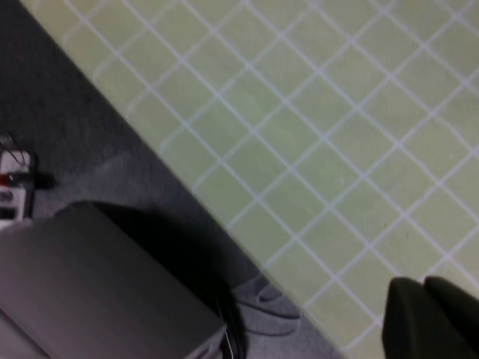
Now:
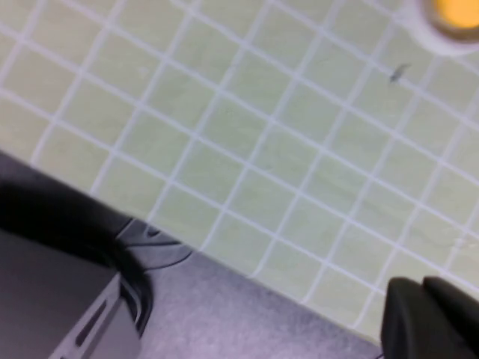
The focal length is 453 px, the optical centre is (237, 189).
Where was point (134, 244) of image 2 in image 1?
[244, 303]
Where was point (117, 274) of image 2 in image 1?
[225, 325]
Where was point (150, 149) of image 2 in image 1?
[325, 245]
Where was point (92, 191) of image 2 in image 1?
[267, 264]
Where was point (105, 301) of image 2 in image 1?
[208, 347]
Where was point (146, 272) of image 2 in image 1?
[246, 333]
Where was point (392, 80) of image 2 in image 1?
out of view
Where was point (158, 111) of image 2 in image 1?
[343, 216]
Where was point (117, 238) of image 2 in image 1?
[232, 291]
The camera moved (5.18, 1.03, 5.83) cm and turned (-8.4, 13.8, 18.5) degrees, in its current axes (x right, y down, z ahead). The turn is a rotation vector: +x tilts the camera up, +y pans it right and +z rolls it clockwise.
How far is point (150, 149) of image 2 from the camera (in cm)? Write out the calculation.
Match in image 1: (325, 245)
Lens distortion: small
With the camera's turn undone = (325, 245) rotated by (8.4, -13.8, -18.5) degrees = (219, 166)
Disparity in x = 219 − 150 = 69 px
Pixels from centre = 219 − 237 = -18 px
Depth = (focal length × move right − pixels from centre × move ahead) ÷ disparity = (453 × 5.18 − (-18) × 5.83) ÷ 69 = (2346.54 − (-104.94)) ÷ 69 = 2451.48 ÷ 69 = 35.5 cm
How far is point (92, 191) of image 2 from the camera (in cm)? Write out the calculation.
Match in image 1: (267, 264)
Lens distortion: small
With the camera's turn undone = (267, 264) rotated by (8.4, -13.8, -18.5) degrees = (171, 202)
Disparity in x = 171 − 92 = 79 px
Pixels from centre = 171 − 237 = -66 px
Depth = (focal length × move right − pixels from centre × move ahead) ÷ disparity = (453 × 5.18 − (-66) × 5.83) ÷ 79 = (2346.54 − (-384.78)) ÷ 79 = 2731.32 ÷ 79 = 34.6 cm
